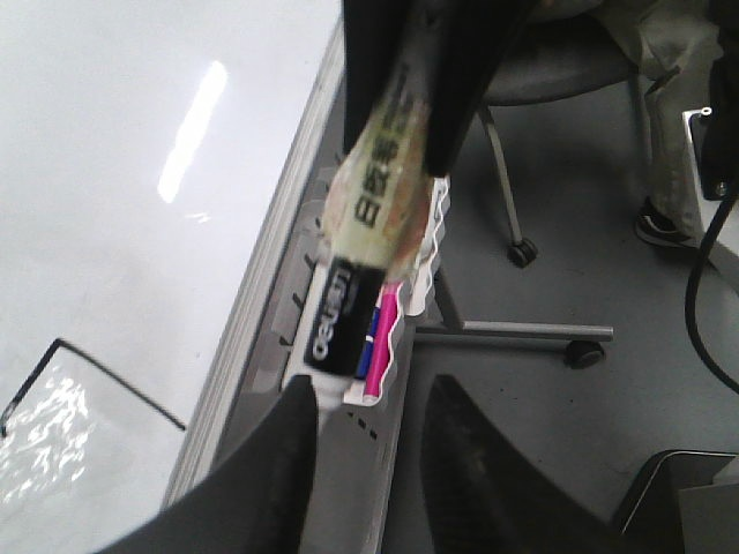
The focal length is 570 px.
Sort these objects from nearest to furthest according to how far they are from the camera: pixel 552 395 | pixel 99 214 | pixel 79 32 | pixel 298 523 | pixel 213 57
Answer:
pixel 298 523 < pixel 99 214 < pixel 79 32 < pixel 213 57 < pixel 552 395

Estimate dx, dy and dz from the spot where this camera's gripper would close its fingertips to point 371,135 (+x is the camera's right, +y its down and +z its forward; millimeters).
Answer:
(1, -62, 21)

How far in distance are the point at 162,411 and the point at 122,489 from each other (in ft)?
0.129

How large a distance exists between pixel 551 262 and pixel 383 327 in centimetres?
84.7

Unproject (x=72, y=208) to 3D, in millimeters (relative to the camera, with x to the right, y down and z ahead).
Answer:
(-158, -24, 304)

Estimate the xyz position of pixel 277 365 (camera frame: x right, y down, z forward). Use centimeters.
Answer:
(-7.4, 8.9, 45.7)

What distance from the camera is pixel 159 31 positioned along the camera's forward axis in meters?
0.372

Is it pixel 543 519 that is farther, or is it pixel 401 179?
pixel 401 179

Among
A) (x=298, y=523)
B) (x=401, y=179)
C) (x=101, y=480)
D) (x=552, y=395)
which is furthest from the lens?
(x=552, y=395)

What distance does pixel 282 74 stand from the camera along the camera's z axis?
41.7 centimetres

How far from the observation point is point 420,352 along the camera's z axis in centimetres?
121.6

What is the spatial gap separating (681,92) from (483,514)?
0.938 m

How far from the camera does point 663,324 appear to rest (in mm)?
1107

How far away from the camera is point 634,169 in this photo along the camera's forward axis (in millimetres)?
1311

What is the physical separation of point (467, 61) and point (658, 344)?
1.118 meters

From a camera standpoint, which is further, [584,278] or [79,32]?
[584,278]

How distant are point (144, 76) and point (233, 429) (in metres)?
0.220

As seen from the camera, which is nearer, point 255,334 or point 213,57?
point 255,334

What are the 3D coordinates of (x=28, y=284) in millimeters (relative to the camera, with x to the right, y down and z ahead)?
(-167, 15, 281)

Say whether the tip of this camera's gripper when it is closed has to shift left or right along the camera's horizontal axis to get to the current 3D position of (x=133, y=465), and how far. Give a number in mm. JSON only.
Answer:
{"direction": "left", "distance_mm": 115}

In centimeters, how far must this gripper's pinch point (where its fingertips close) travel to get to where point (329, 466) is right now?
46.4

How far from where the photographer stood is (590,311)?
1157 millimetres

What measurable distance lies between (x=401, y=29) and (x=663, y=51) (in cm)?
86.9

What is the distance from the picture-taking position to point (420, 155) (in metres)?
0.137

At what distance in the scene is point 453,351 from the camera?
119.9cm

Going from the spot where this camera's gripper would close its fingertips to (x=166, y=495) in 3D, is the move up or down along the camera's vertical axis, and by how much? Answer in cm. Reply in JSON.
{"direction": "down", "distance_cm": 8.6}

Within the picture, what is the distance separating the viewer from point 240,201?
0.362 m
